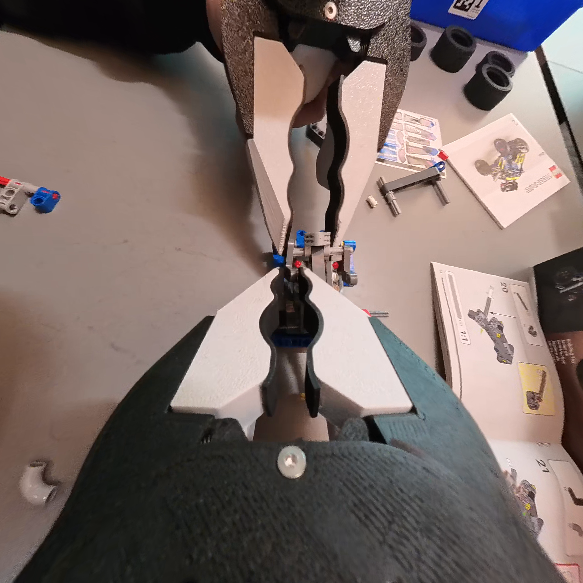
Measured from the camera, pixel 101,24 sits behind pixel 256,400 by 12.5cm.
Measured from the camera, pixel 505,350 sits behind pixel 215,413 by 13.2cm.
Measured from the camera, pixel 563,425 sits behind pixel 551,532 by 3.0cm.
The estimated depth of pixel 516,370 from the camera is 19.0cm.
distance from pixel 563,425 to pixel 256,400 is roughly 26.3cm
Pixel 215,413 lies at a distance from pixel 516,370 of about 23.4cm.
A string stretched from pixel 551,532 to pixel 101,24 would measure 49.1cm.
